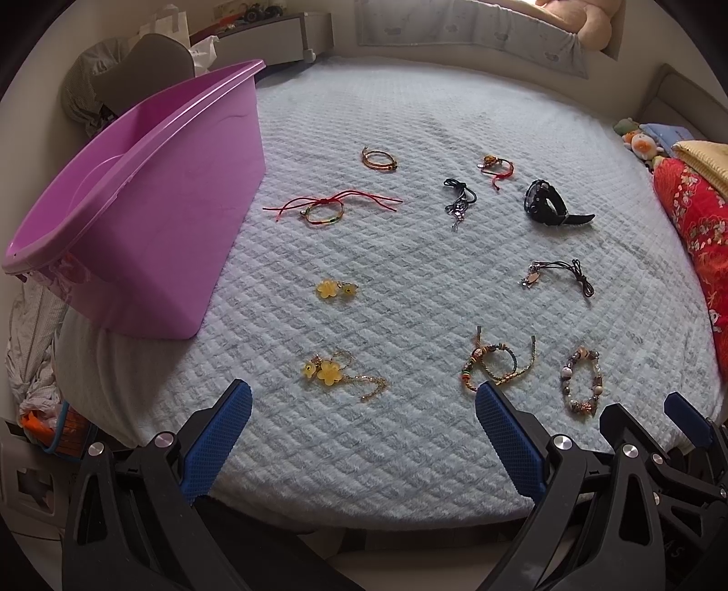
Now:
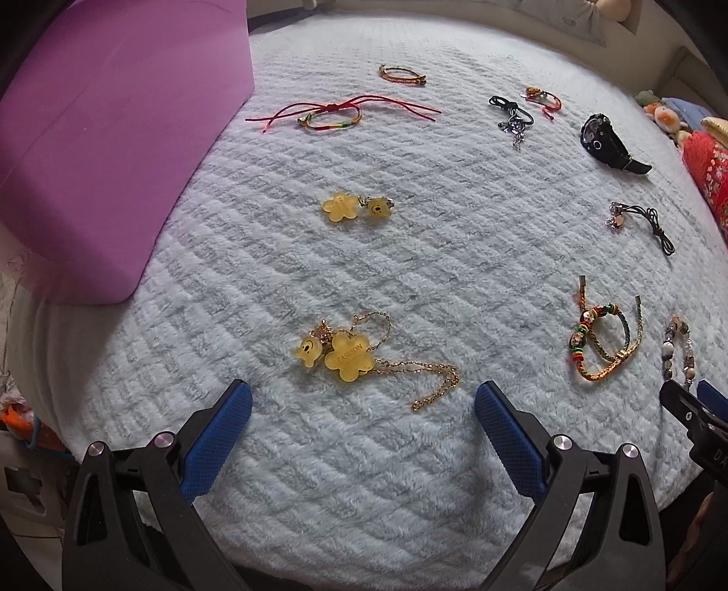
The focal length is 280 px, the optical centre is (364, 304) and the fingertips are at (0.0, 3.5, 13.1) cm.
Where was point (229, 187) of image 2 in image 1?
[258, 267]
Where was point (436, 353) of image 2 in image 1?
[375, 372]
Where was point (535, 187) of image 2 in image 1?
[461, 262]
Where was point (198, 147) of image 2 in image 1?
[231, 228]
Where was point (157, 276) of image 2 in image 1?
[214, 324]
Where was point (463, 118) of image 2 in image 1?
[419, 205]
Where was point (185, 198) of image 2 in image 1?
[226, 270]
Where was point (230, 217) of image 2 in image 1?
[261, 290]
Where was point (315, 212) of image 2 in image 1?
[313, 291]
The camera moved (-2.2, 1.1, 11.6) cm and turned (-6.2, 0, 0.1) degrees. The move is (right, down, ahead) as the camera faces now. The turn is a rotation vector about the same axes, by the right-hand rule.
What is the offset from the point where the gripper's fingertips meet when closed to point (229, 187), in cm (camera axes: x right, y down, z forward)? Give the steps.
Same point in image 1: (258, 267)
Lens distortion: too large to triangulate
Depth by eye ≈ 16.7 cm
Right of the camera ≈ -9.5 cm
Down from the camera ≈ -8.2 cm
From the fingertips = (right, down, depth) − fingertips = (-9.5, -8.2, 16.7) − (0.0, 3.5, 13.1) = (-9.5, -11.7, 3.6) cm
Is that point where the fingertips would close? no
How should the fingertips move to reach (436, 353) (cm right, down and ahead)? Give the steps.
Same point in image 1: (375, 372)
Lens distortion: small
Without the rotation = (375, 372) rotated by (6.2, 0, -0.1) degrees = (375, 341)
Shift in x = 375 − 436 = -61 px
Pixels from centre = 375 − 364 = 11 px
Depth = (focal length × move right − pixels from centre × move ahead) / shift = (280 × (-2.2) − 11 × 11.6) / (-61) = (-616 − 127.6) / (-61) = -743.6 / (-61) = 12.2 cm
Right of the camera ≈ 3.3 cm
Down from the camera ≈ 2.3 cm
From the fingertips = (right, down, depth) − fingertips = (3.3, 2.3, 12.2) − (0.0, 3.5, 13.1) = (3.3, -1.2, -0.9) cm
Is that point where the fingertips would close? maybe
